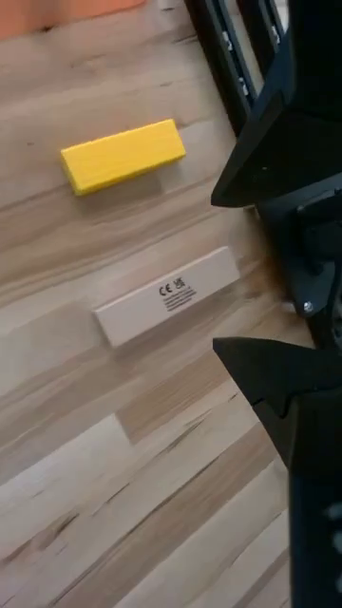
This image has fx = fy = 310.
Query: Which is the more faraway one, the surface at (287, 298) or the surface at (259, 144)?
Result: The surface at (287, 298).
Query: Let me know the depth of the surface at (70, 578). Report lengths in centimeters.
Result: About 22.0 centimeters.
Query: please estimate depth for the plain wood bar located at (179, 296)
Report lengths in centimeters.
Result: The plain wood bar located at (179, 296) sits about 25.2 centimeters away.
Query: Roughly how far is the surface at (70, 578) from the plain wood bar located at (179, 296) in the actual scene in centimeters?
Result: About 21.9 centimeters.
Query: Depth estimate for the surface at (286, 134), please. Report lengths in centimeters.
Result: It's roughly 6.6 centimeters from the lens.
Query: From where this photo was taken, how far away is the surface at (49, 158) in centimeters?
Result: The camera is 21.4 centimeters from the surface at (49, 158).
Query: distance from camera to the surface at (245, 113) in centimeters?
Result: 26.3 centimeters, roughly.
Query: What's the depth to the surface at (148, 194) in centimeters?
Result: That's 24.3 centimeters.
